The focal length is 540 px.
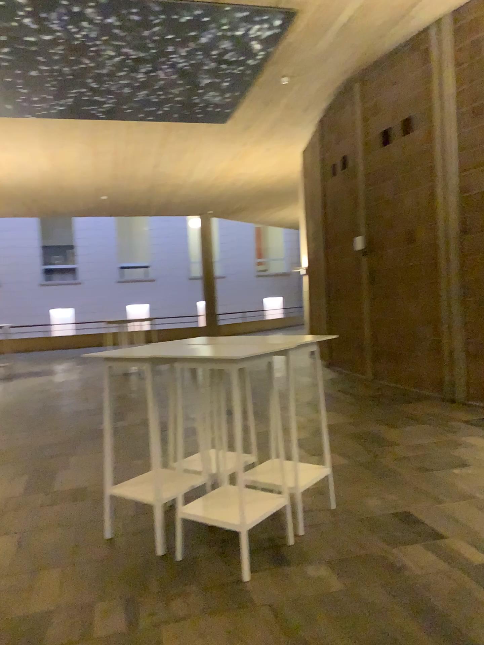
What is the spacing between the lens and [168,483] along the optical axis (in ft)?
11.1

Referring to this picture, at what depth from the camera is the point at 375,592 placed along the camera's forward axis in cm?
259

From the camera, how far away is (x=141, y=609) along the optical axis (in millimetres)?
2557

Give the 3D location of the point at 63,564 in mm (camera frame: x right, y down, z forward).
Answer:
(-1015, 1421, 3057)

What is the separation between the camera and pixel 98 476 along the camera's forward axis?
14.6ft

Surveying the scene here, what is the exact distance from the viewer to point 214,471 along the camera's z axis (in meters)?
3.67

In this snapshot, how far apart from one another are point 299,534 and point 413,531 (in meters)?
0.68

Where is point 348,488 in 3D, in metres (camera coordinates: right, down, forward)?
(0.80, 1.30, 4.00)

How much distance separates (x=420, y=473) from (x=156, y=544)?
2.15 meters

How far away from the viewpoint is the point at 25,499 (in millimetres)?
4109

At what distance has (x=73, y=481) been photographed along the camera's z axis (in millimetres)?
4379

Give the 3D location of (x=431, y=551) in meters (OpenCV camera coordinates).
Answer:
(1.05, 1.30, 2.95)

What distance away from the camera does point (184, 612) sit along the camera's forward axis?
2525 mm

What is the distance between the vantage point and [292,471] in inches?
136
